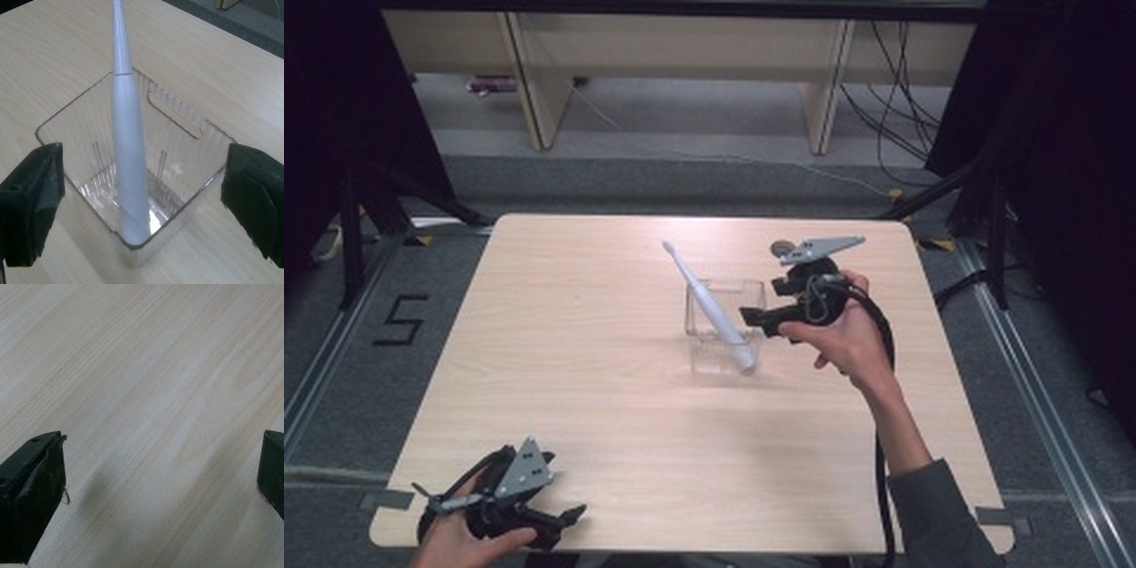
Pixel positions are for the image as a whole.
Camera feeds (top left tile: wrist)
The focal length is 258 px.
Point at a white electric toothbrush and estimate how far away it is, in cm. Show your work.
Position in the image: (128, 142)
Edges: (111, 123), (141, 121)
Apparent size = sqrt((141 - 111)^2 + (123 - 121)^2) = 30 px
True size: about 2.4 cm
Distance = focal length * true size / apparent size = 258 * 2.4 / 30 = 20.6 cm
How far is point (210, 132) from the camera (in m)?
0.172
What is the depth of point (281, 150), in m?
0.285
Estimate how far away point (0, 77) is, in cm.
37.6
